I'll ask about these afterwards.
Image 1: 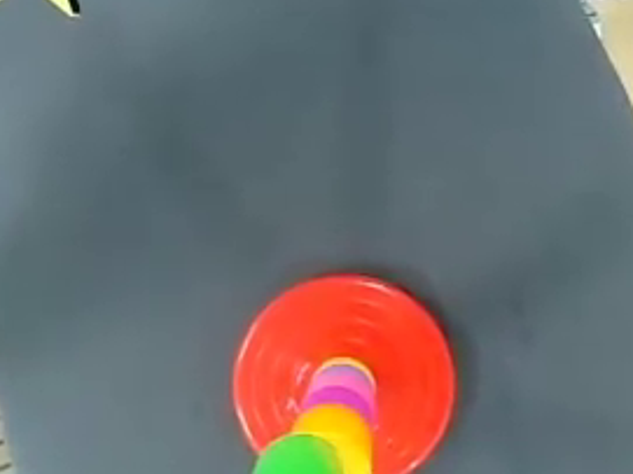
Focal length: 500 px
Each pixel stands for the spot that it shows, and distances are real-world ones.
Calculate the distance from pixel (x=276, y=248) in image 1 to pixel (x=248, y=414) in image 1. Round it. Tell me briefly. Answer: Roughly 13 cm in a straight line.
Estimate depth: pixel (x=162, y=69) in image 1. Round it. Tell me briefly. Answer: 44 cm.
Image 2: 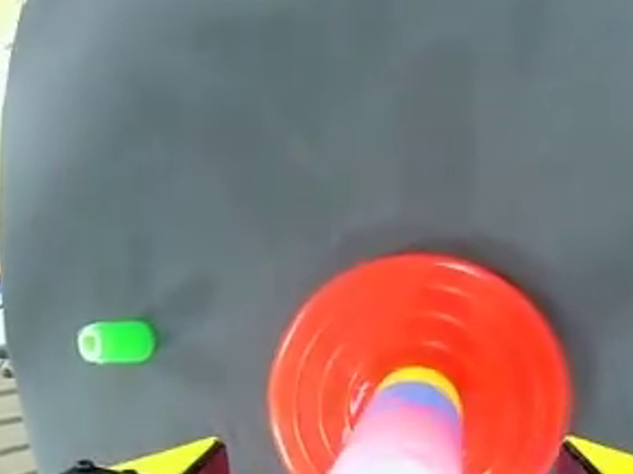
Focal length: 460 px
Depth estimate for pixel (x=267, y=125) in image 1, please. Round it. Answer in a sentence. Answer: That's 42 cm.
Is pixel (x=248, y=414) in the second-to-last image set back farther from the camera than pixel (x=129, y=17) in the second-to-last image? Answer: No.
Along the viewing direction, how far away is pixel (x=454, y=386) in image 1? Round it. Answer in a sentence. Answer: I'd estimate 36 cm.
